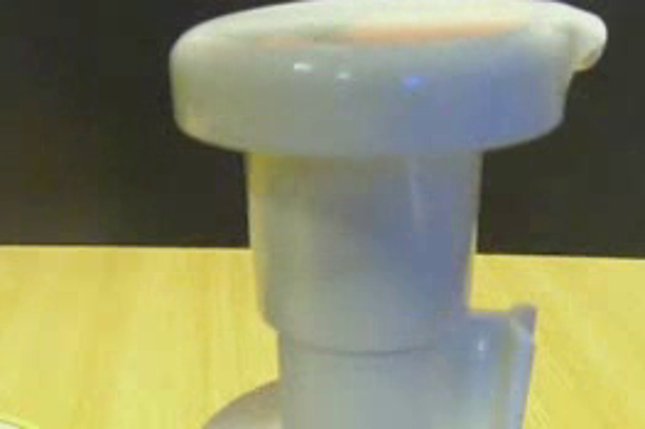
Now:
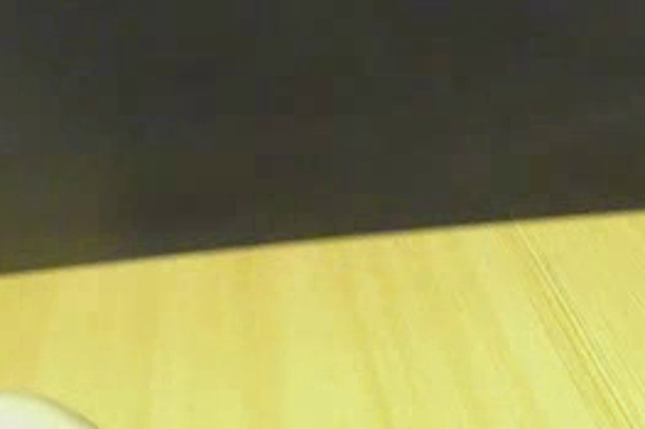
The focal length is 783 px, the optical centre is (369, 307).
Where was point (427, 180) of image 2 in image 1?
hidden
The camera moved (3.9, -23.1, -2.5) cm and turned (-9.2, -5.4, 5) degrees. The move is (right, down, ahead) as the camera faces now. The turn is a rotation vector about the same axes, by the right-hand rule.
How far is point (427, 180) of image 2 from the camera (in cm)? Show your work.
In image 1: hidden, so can't triangulate
Estimated depth: about 54.6 cm
